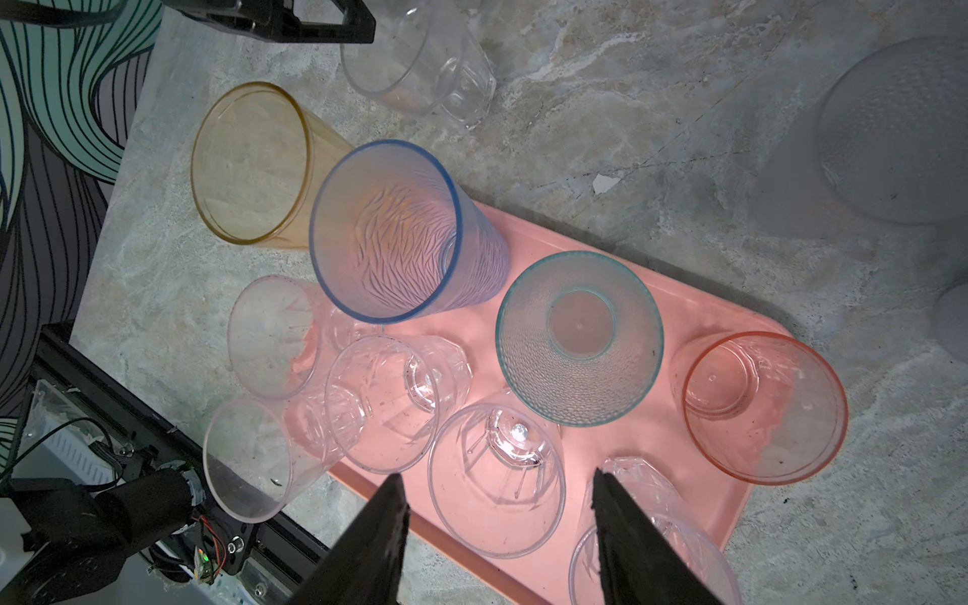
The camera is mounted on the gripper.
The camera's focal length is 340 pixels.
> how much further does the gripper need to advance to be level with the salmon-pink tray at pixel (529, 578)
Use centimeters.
roughly 9.5 cm
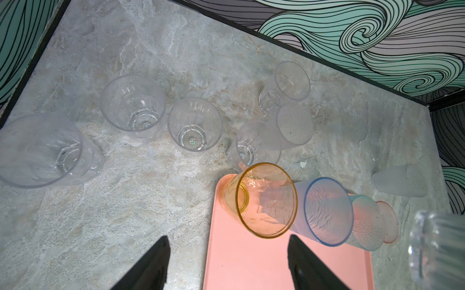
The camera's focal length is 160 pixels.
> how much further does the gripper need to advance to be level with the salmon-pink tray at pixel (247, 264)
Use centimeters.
roughly 11.9 cm
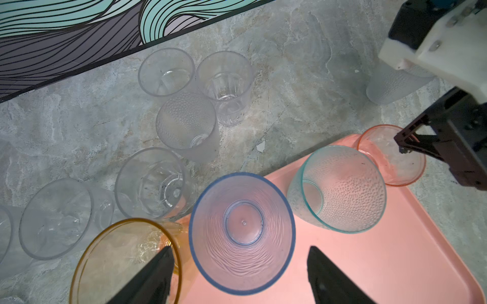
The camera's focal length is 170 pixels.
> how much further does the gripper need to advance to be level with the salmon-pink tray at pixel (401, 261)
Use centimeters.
roughly 8.9 cm
